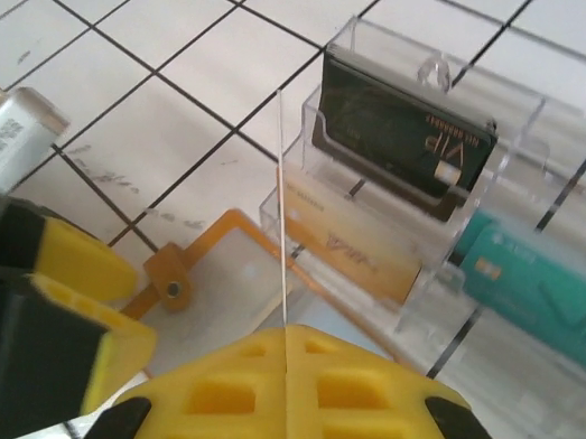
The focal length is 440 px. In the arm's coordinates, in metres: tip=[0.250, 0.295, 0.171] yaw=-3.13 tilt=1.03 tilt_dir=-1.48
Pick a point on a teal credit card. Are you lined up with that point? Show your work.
Teal credit card: pixel (561, 296)
Going straight down, the gripper lands at: (329, 418)
Offset right in the picture ≈ 0.100 m
Offset up in the picture ≈ 0.037 m
Picture right, in the arm's axes = (cos(yaw), sin(yaw)) = (cos(-3.13), sin(-3.13)) = (-1.000, -0.012)
Picture up, in the arm's axes = (-sin(yaw), cos(yaw)) = (0.012, -1.000)
Move = offset right * picture right + offset up * picture up = 0.100 * (-1.000, -0.012) + 0.037 * (0.012, -1.000) = (-0.100, -0.038) m
Goal = tip + move = (0.250, 0.295) + (-0.100, -0.038) = (0.150, 0.257) m
Length of the move = sqrt((-0.100)^2 + (-0.038)^2) = 0.107 m
Lined up (within 0.02 m)? 0.107 >= 0.02, so no
